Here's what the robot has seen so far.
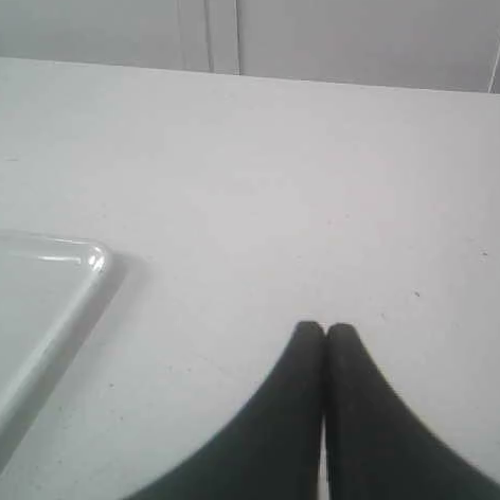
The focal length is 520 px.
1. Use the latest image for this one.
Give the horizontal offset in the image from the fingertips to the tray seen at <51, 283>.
0.187 m left
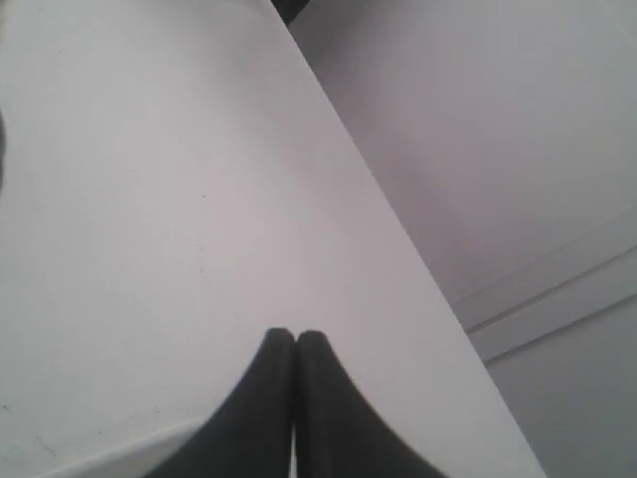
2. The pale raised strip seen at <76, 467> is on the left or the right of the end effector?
left
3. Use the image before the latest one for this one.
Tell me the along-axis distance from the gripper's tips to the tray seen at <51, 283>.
0.229 m
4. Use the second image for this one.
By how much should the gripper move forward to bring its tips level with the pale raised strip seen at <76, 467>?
0.102 m
